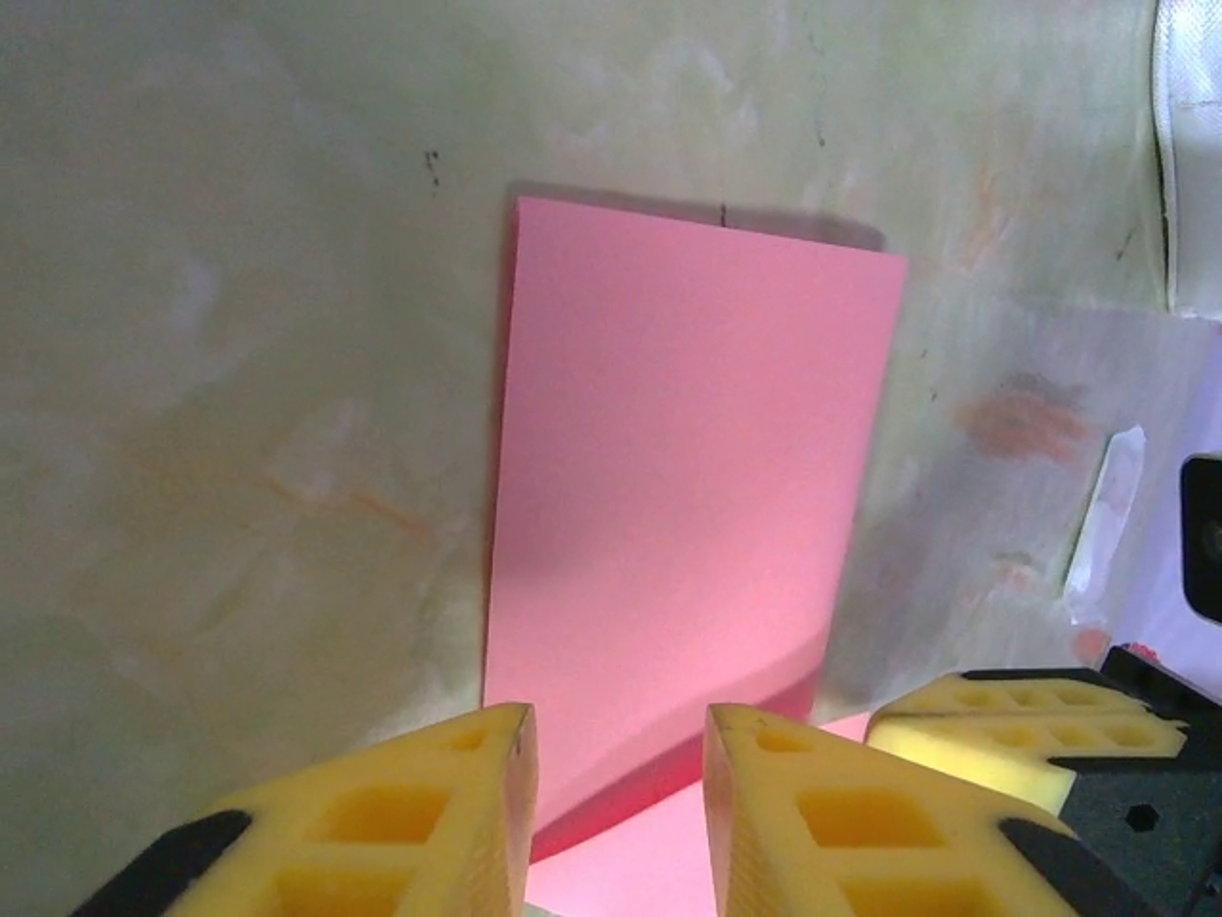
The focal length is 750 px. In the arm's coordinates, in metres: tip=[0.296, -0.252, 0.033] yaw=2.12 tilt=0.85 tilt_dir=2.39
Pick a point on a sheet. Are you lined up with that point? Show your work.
Sheet: at (678, 480)
Where the gripper would land, going straight down: (516, 633)
Gap right in the image ≈ 0.035 m
Gap up in the image ≈ 0.015 m
Image right, in the arm's axes = (cos(yaw), sin(yaw)) = (cos(2.12), sin(2.12)) = (-0.522, 0.853)
Image up, in the arm's axes = (-sin(yaw), cos(yaw)) = (-0.853, -0.522)
Move = gap right * image right + gap up * image up = 0.035 * (-0.522, 0.853) + 0.015 * (-0.853, -0.522) = (-0.031, 0.022) m
Target = tip + move = (0.296, -0.252) + (-0.031, 0.022) = (0.265, -0.230) m
Distance to move = sqrt((-0.031)^2 + 0.022^2) = 0.038 m
Lined up (within 0.02 m)? 0.038 >= 0.02, so no
